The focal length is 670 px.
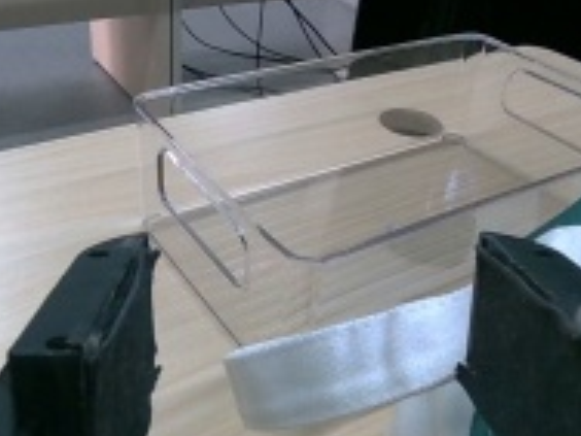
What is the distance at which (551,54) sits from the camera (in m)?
0.70

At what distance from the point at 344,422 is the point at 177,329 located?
0.09 meters

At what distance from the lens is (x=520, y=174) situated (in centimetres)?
47.4

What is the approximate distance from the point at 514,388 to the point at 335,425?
19.8cm

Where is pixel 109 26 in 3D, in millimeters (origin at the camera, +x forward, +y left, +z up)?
(1979, 538, 568)

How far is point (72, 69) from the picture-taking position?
210.3cm

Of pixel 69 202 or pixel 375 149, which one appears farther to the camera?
pixel 375 149

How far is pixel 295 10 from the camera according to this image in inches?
70.72

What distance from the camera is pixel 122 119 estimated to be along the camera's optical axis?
1.88 metres

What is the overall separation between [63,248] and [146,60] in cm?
154.4

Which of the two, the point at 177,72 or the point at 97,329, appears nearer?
the point at 97,329

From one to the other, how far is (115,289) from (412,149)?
42.2 centimetres

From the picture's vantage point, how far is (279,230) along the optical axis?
388 millimetres

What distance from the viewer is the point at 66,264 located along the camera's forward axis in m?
0.35

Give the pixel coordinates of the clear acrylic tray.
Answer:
(347, 156)

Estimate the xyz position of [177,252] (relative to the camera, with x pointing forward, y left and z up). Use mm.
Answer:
(360, 61, -18)

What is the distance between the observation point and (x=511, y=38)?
56.90 inches

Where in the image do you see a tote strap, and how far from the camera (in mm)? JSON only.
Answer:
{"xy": [347, 366], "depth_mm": 173}
